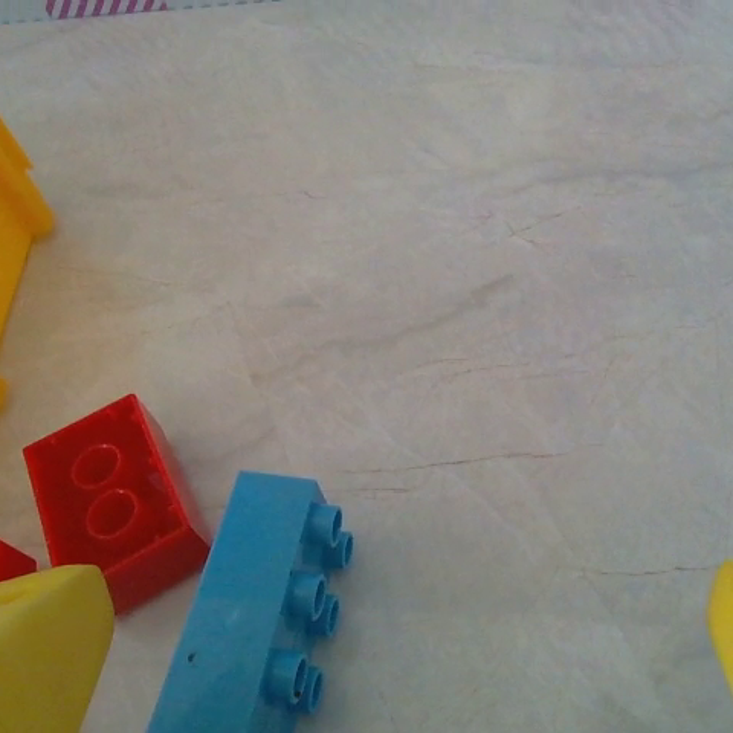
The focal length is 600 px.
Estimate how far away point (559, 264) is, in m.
0.212
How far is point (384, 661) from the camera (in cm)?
14.1
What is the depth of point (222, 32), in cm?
35.4
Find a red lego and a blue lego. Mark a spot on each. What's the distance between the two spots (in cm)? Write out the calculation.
Red lego: at (112, 497), depth ≈ 14.9 cm
Blue lego: at (245, 675), depth ≈ 11.4 cm
Offset in the image plane ≈ 5.0 cm
Depth offset = 14.9 − 11.4 = 3.5 cm
Total distance = √(offset in the image plane² + depth offset²) = √(5.0² + 3.5²) = 6.1 cm
